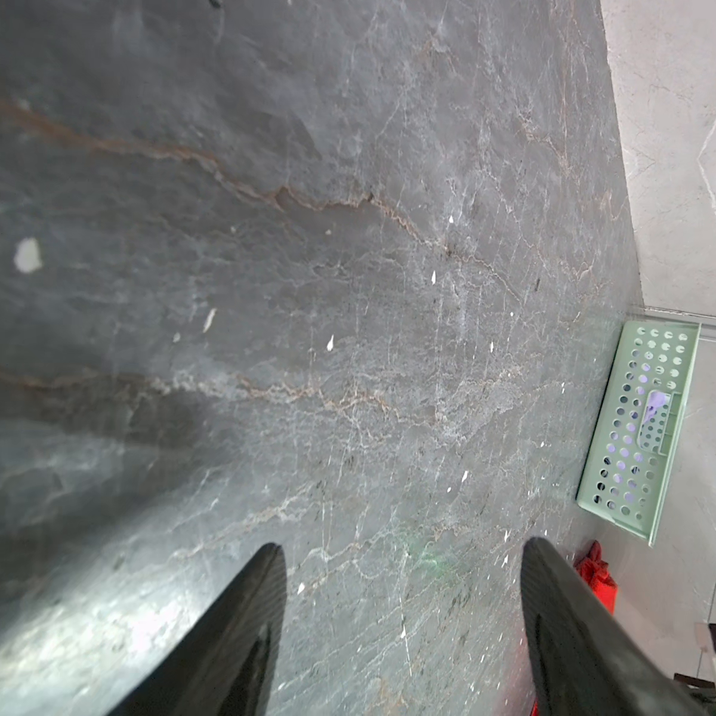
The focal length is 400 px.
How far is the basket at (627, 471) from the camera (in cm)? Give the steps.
Real size ≈ 23.9 cm
Edges: (614, 522), (663, 321)
Size in pixels = sqrt((663 - 614)^2 + (522 - 321)^2) = 207 px
Distance = focal length * real size / size in pixels = 400 * 23.9 / 207 = 46.2 cm
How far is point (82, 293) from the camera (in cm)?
7.6
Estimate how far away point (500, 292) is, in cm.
21.9
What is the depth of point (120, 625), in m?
0.092
